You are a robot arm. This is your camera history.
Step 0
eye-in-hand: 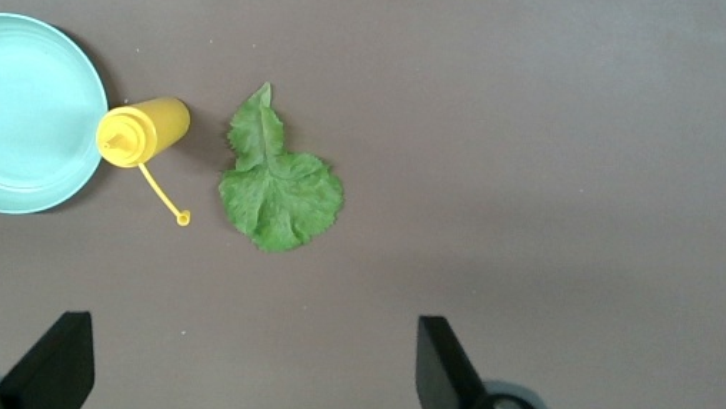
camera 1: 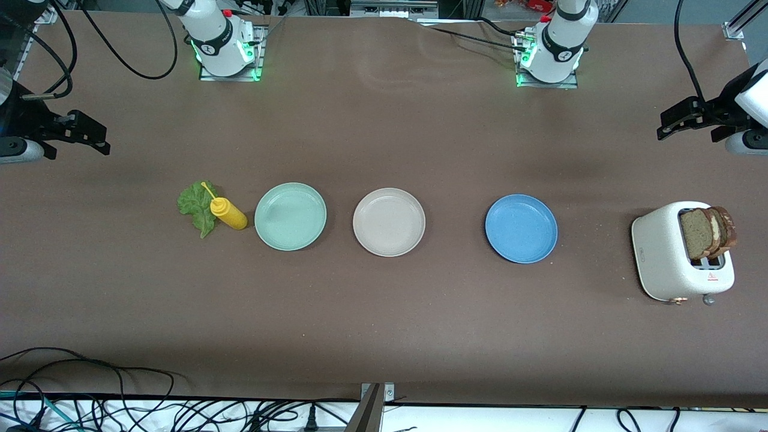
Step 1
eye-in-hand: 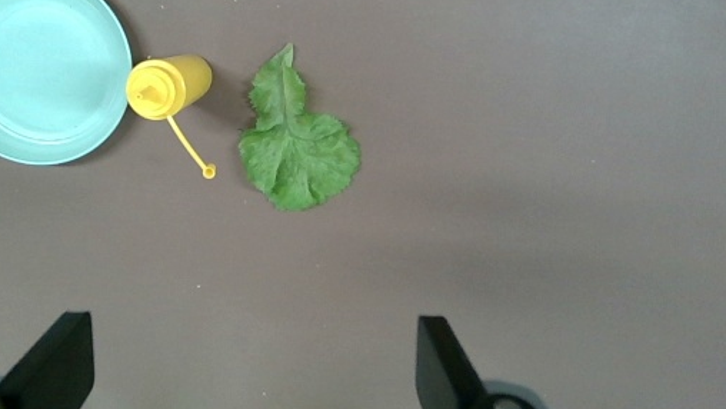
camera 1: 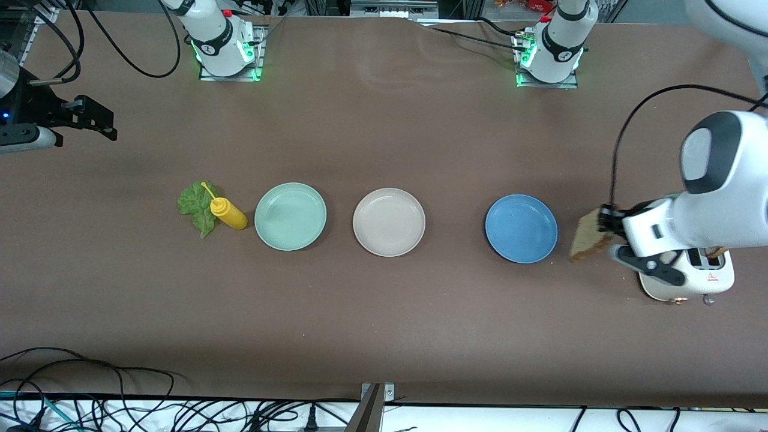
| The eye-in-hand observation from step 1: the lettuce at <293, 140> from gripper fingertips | 40.6 centimeters |
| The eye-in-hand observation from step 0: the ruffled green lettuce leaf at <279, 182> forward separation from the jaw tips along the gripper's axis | 39.2 centimeters |
